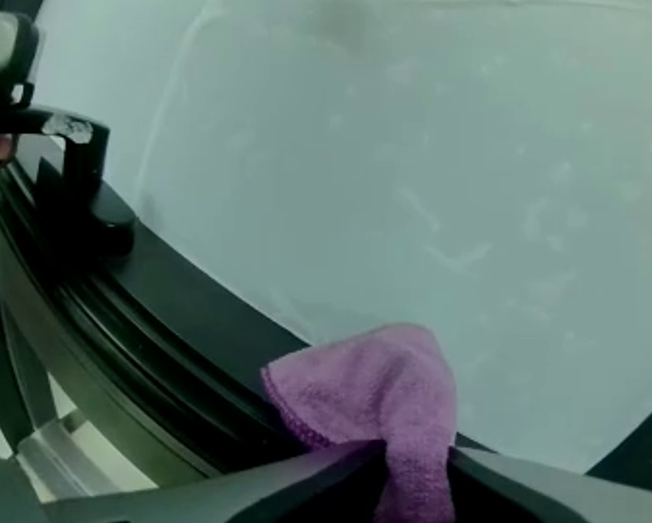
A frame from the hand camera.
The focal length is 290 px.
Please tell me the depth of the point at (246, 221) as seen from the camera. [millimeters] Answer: Around 180 mm.
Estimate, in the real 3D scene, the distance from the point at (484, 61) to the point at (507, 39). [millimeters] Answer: Around 16 mm.
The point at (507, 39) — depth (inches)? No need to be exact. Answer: Around 4 in.
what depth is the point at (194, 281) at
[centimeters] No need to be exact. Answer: Around 19 cm.
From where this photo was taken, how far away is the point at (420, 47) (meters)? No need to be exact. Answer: Around 0.12 m.
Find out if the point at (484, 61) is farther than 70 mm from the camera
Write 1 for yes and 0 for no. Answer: 1
